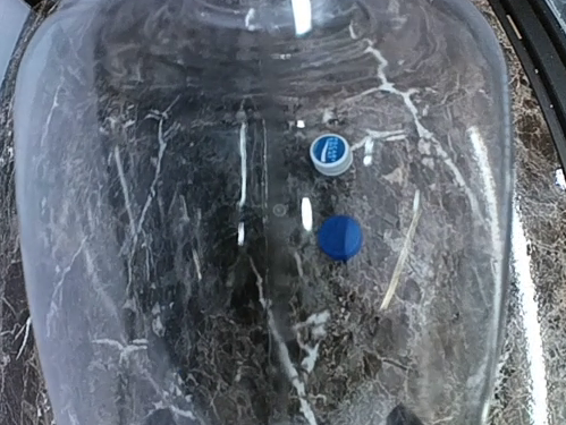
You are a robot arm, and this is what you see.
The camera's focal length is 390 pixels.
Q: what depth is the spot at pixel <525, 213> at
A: 23.4cm.
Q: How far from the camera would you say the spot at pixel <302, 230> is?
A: 28.4cm.
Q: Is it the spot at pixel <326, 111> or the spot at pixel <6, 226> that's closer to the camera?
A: The spot at pixel <326, 111>.
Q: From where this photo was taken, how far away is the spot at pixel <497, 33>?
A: 27.6cm.
